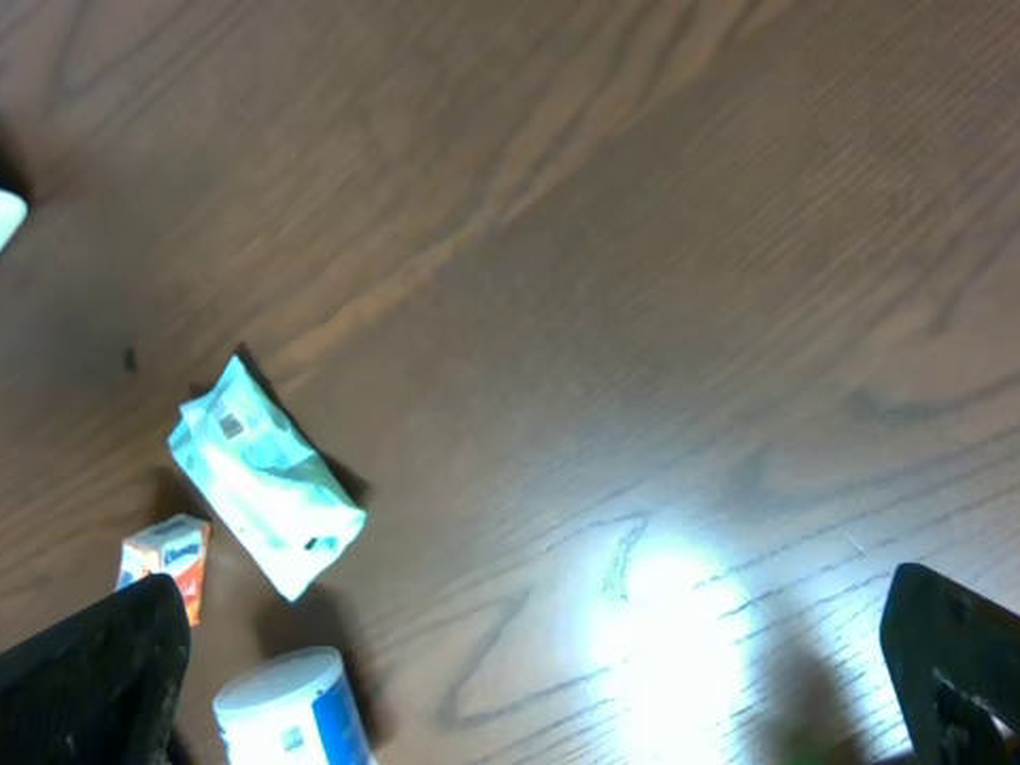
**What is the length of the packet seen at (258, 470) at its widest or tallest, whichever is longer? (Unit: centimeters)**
13.0 cm

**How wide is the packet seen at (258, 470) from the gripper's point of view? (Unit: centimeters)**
7.0 cm

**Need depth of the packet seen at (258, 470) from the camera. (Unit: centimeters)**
41.0 cm

